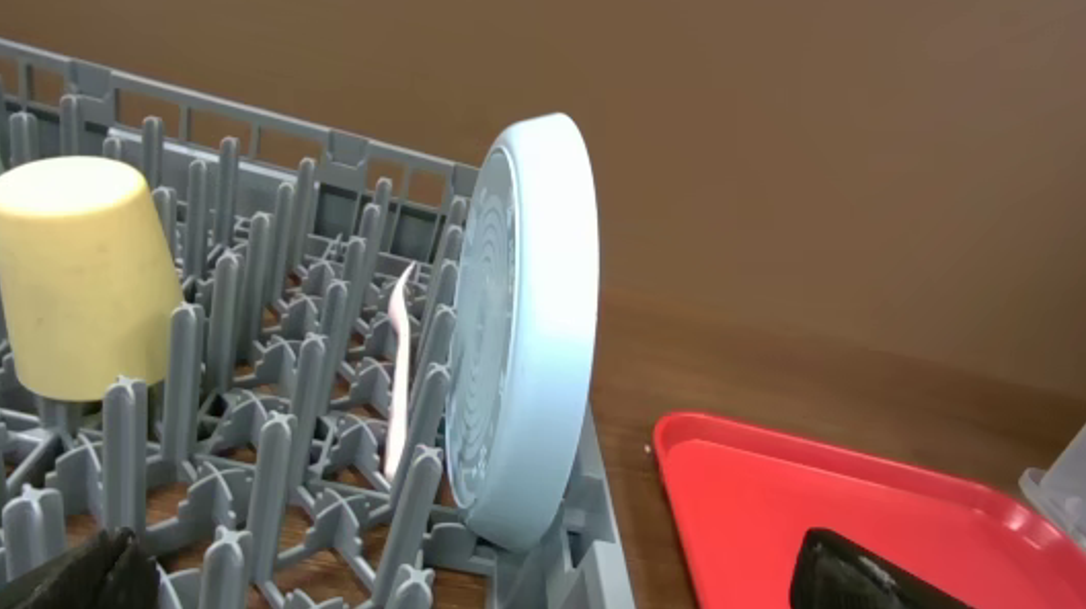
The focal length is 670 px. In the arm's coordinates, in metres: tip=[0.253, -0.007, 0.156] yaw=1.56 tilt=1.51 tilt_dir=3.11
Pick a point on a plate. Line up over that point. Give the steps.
Plate: pixel (520, 327)
Spot straight below the gripper: below the picture
Offset right in the picture ≈ 0.022 m
Offset up in the picture ≈ 0.114 m
Picture right, in the arm's axes = (cos(yaw), sin(yaw)) = (cos(1.56), sin(1.56)) = (0.011, 1.000)
Picture up, in the arm's axes = (-sin(yaw), cos(yaw)) = (-1.000, 0.011)
Move = offset right × picture right + offset up × picture up = 0.022 × (0.011, 1.000) + 0.114 × (-1.000, 0.011) = (-0.114, 0.023) m
New position = tip + move = (0.253, -0.007) + (-0.114, 0.023) = (0.139, 0.016) m
Length of the move = √((-0.114)² + 0.023²) = 0.116 m
Lined up before moving (within 0.02 m)? 0.116 ≥ 0.02, so no
